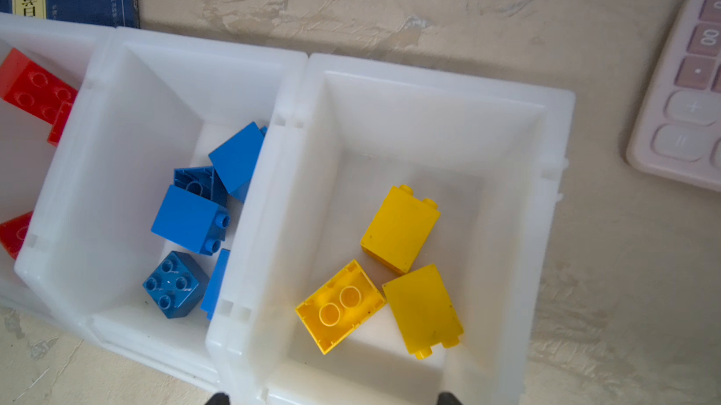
**Where should a robot be, right or left of the blue book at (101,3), to pull it away from the side edge of the picture it's nearest?**
Right

**Which is nearer the right edge of the frame, the yellow lego at (344,302) or the blue book?**
The yellow lego

